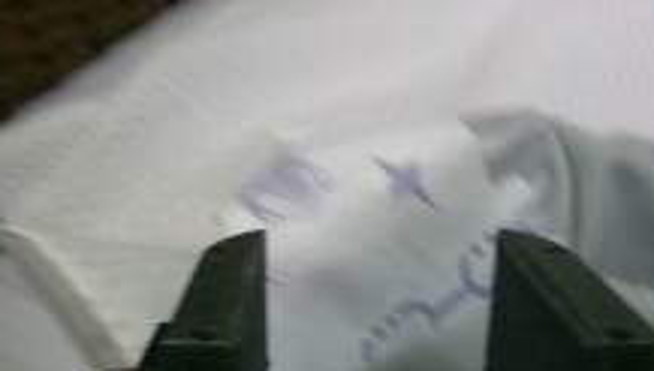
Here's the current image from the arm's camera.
What is the Euclidean distance between the spot at (221, 134) and the spot at (640, 7)? In cm, please.
22.1 cm.
Are the camera and the spot at (221, 134) separated by more than 40 cm? True or false?
False.
Estimate the distance between the camera and the spot at (290, 266). In cm, please.
19.1 cm.
How far off is the spot at (125, 34) from whoever took this picture? In cm, please.
30.3 cm.
